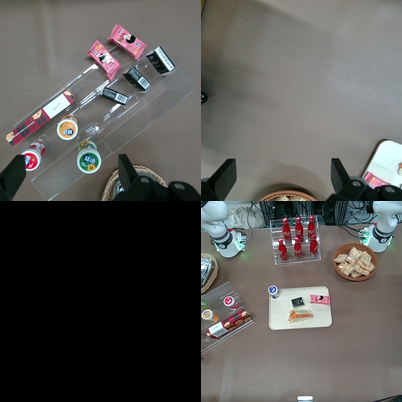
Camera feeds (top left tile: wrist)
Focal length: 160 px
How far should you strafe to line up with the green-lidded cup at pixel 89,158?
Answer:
Just about 2.2 cm right.
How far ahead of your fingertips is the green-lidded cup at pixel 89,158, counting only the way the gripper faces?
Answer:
19.7 cm along the approach axis.
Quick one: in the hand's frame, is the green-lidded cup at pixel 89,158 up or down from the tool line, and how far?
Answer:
10.4 cm down relative to the gripper axis.
